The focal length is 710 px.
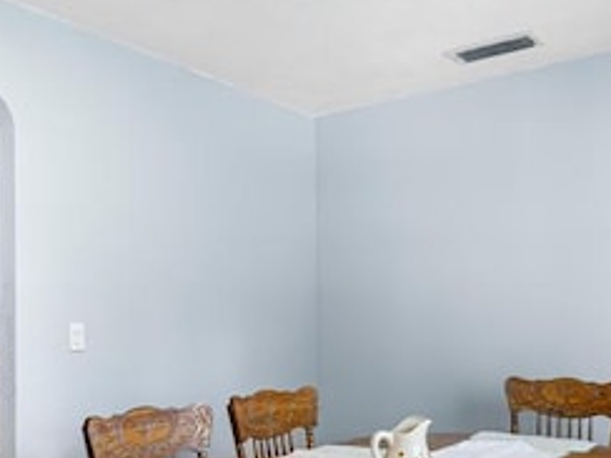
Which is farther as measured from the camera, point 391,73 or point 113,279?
point 391,73

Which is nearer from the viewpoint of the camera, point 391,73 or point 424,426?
point 424,426

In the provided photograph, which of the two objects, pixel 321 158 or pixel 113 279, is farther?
pixel 321 158

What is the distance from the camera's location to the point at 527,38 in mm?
3381

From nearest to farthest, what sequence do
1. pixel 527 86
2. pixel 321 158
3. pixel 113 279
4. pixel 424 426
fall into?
pixel 424 426
pixel 113 279
pixel 527 86
pixel 321 158

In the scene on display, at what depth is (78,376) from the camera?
2.86 meters

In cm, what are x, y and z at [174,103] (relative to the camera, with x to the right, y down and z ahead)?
(-64, -58, 354)

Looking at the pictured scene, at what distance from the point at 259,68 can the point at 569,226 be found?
5.59ft

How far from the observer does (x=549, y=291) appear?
3.58 meters

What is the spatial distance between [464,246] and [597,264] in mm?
673

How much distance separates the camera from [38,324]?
107 inches

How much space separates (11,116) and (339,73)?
1.69 meters

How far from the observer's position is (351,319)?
4224mm

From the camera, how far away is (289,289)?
165 inches

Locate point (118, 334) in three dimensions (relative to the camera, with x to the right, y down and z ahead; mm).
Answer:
(-825, 473, 3075)

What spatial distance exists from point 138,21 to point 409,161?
171 cm

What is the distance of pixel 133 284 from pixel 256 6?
1.27 m

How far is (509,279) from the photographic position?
3700mm

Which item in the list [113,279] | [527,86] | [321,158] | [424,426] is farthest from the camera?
[321,158]

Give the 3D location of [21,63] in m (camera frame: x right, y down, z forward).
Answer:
(-1.10, -0.62, 2.83)

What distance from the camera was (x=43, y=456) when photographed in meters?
2.64

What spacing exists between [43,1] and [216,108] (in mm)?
1130

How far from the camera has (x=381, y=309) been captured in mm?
4121
